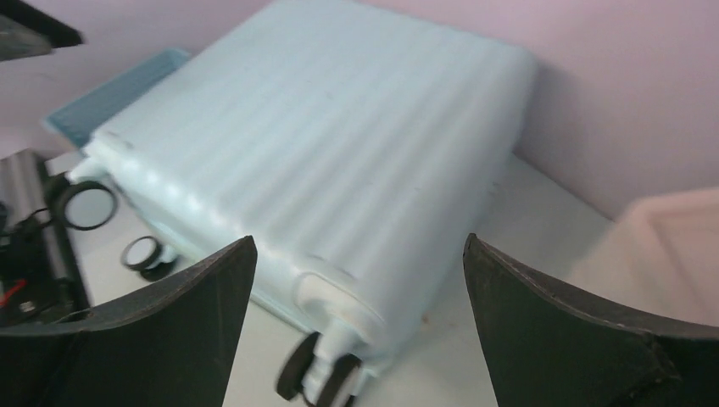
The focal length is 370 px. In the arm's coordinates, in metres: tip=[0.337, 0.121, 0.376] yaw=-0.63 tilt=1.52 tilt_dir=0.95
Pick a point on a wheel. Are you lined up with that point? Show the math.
Wheel: at (288, 387)
Spot straight below the gripper: (376, 358)
Error right in the image ≈ -0.067 m
Error up in the image ≈ -0.025 m
Image right, in the arm's axes = (cos(yaw), sin(yaw)) = (cos(-0.63), sin(-0.63)) = (0.808, -0.589)
Image up, in the arm's axes = (-sin(yaw), cos(yaw)) = (0.589, 0.808)
Move = error right * image right + error up * image up = -0.067 * (0.808, -0.589) + (-0.025) * (0.589, 0.808) = (-0.069, 0.019) m
New position = tip + move = (0.337, 0.121) + (-0.069, 0.019) = (0.268, 0.140) m
Distance to move = sqrt((-0.069)^2 + 0.019^2) = 0.072 m
Lined up (within 0.02 m)? 0.072 >= 0.02, so no
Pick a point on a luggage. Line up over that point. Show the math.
Luggage: at (320, 140)
Spot straight below the gripper: (376, 358)
Error right in the image ≈ -0.049 m
Error up in the image ≈ 0.193 m
Image right, in the arm's axes = (cos(yaw), sin(yaw)) = (cos(-0.63), sin(-0.63)) = (0.808, -0.589)
Image up, in the arm's axes = (-sin(yaw), cos(yaw)) = (0.589, 0.808)
Move = error right * image right + error up * image up = -0.049 * (0.808, -0.589) + 0.193 * (0.589, 0.808) = (0.074, 0.185) m
New position = tip + move = (0.337, 0.121) + (0.074, 0.185) = (0.411, 0.306) m
Distance to move = sqrt(0.074^2 + 0.185^2) = 0.199 m
Lined up to begin with (within 0.02 m)? 0.199 >= 0.02, so no
